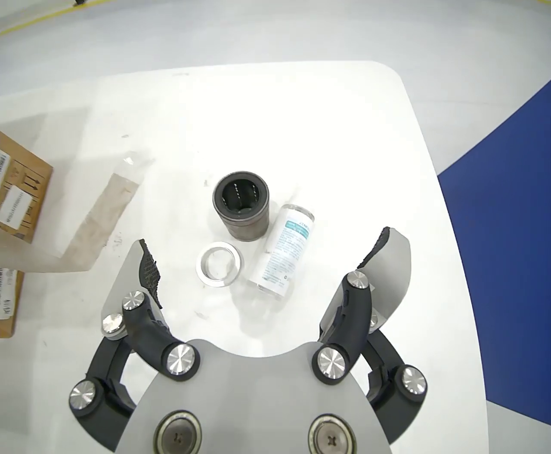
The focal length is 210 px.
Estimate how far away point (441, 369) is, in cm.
18.7
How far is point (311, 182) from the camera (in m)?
0.264
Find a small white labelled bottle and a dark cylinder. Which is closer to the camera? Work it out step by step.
Small white labelled bottle: pixel (272, 273), depth ≈ 19.0 cm
Dark cylinder: pixel (242, 194), depth ≈ 21.3 cm
Compare the depths: 19.0 < 21.3
Closer to the camera: small white labelled bottle
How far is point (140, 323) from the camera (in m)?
0.069
